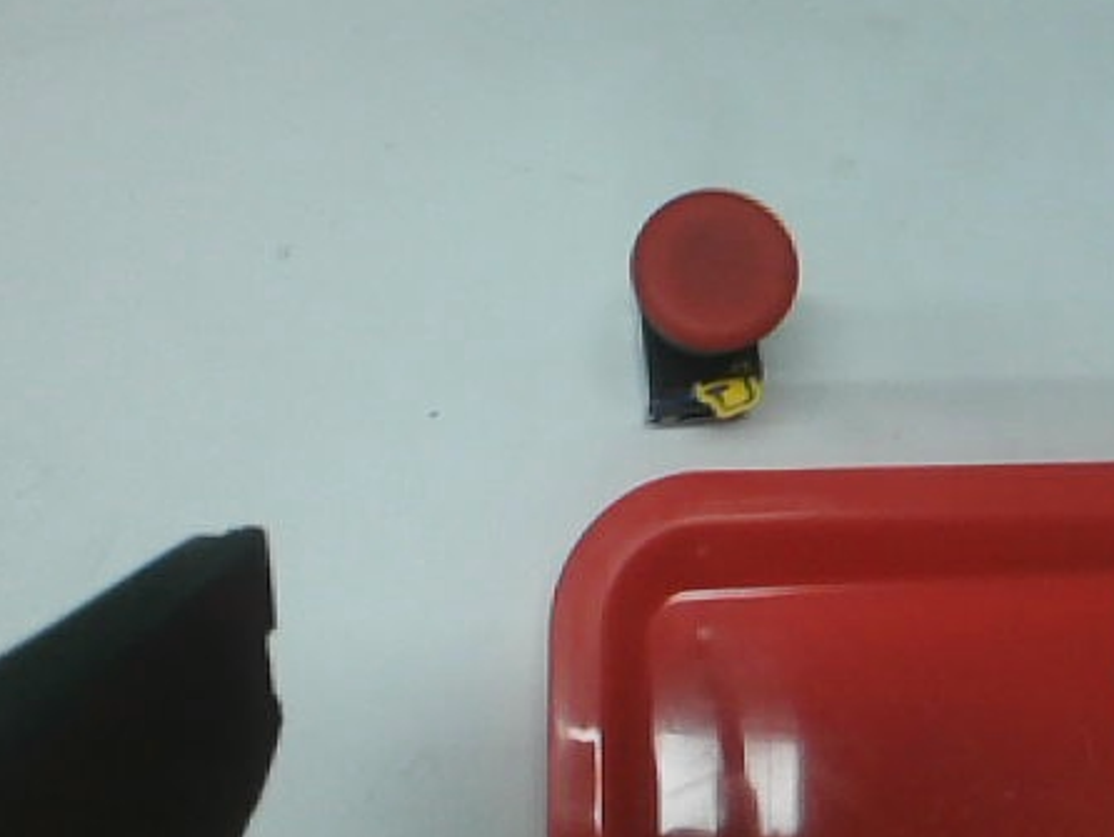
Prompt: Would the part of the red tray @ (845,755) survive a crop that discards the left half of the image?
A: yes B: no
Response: A

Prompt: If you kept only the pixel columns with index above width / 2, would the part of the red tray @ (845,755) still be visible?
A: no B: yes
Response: B

